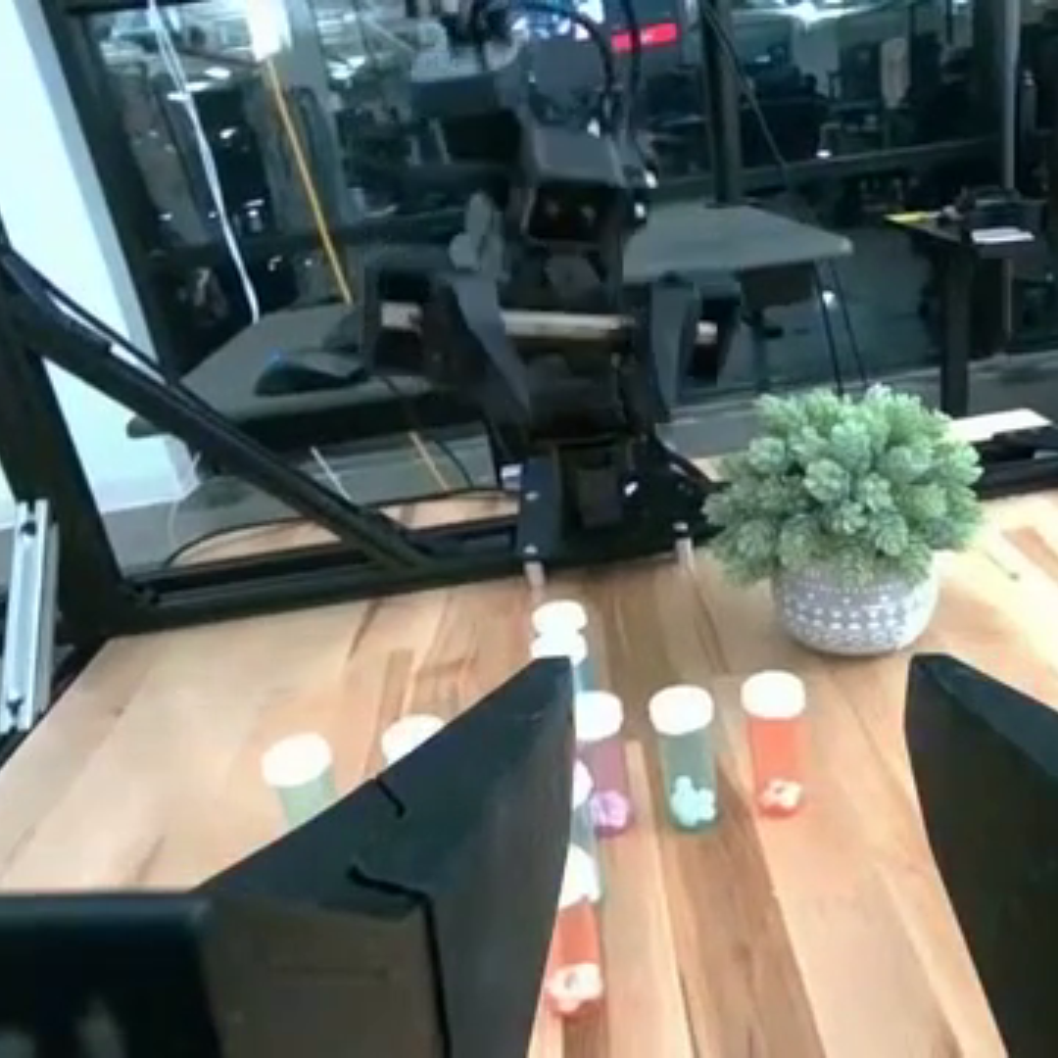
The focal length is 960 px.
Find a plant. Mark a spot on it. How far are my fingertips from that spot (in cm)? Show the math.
Where the fingertips would meet: pixel (759, 691), depth ≈ 10.9 cm
Plant: pixel (844, 498), depth ≈ 48.0 cm
Ahead = object depth − fingertip depth = 48.0 − 10.9 = 37.1 cm
Right of the fingertips ≈ 7.9 cm
Down from the fingertips ≈ -3.4 cm
Distance = √(ahead² + right² + down²) = √(37.1² + 7.9² + (-3.4)²) = 38.1 cm
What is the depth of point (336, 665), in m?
0.594
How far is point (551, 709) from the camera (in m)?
0.090
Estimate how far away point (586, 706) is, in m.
0.413
